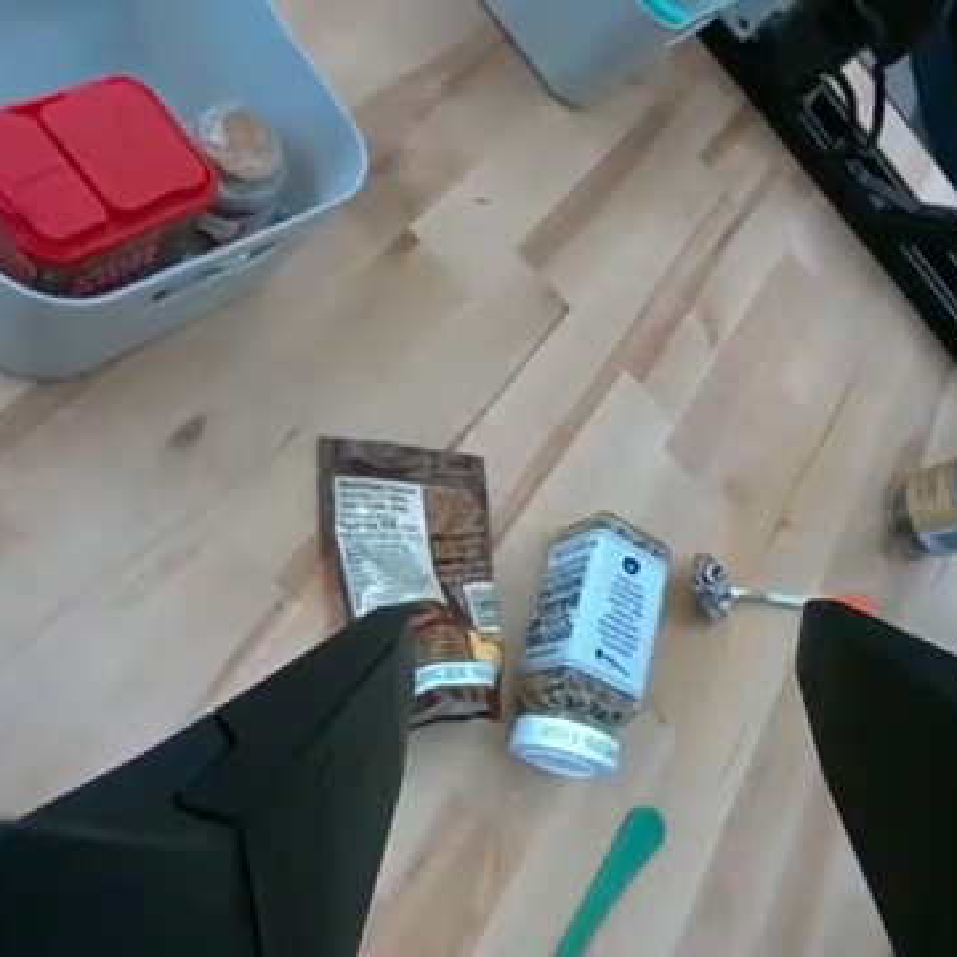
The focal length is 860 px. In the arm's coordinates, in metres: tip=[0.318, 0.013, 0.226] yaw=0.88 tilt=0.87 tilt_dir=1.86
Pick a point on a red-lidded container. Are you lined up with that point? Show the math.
Red-lidded container: pixel (81, 174)
Going straight down, the gripper lands at: (187, 736)
Gap right in the image ≈ -0.067 m
Gap up in the image ≈ 0.151 m
Image right, in the arm's axes = (cos(yaw), sin(yaw)) = (cos(0.88), sin(0.88)) = (0.637, 0.771)
Image up, in the arm's axes = (-sin(yaw), cos(yaw)) = (-0.771, 0.637)
Move = gap right · image right + gap up · image up = -0.067 · (0.637, 0.771) + 0.151 · (-0.771, 0.637) = (-0.159, 0.045) m
Target = tip + move = (0.318, 0.013) + (-0.159, 0.045) = (0.159, 0.058) m
Length of the move = √((-0.159)² + 0.045²) = 0.165 m
Lined up (within 0.02 m)? 0.165 ≥ 0.02, so no
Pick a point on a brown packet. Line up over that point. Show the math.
Brown packet: pixel (405, 503)
Going straight down, the gripper lands at: (187, 736)
Gap right in the image ≈ 0.077 m
Gap up in the image ≈ 0.099 m
Image right, in the arm's axes = (cos(yaw), sin(yaw)) = (cos(0.88), sin(0.88)) = (0.637, 0.771)
Image up, in the arm's axes = (-sin(yaw), cos(yaw)) = (-0.771, 0.637)
Move = gap right · image right + gap up · image up = 0.077 · (0.637, 0.771) + 0.099 · (-0.771, 0.637) = (-0.027, 0.122) m
Target = tip + move = (0.318, 0.013) + (-0.027, 0.122) = (0.291, 0.135) m
Length of the move = √((-0.027)² + 0.122²) = 0.125 m
Lined up before moving (within 0.02 m)? 0.125 ≥ 0.02, so no
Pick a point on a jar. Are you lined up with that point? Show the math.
Jar: pixel (588, 652)
Going straight down, the gripper lands at: (187, 736)
Gap right in the image ≈ 0.145 m
Gap up in the image ≈ 0.035 m
Image right, in the arm's axes = (cos(yaw), sin(yaw)) = (cos(0.88), sin(0.88)) = (0.637, 0.771)
Image up, in the arm's axes = (-sin(yaw), cos(yaw)) = (-0.771, 0.637)
Move = gap right · image right + gap up · image up = 0.145 · (0.637, 0.771) + 0.035 · (-0.771, 0.637) = (0.065, 0.134) m
Target = tip + move = (0.318, 0.013) + (0.065, 0.134) = (0.383, 0.147) m
Length of the move = √(0.065² + 0.134²) = 0.149 m
Lined up (within 0.02 m)? 0.149 ≥ 0.02, so no
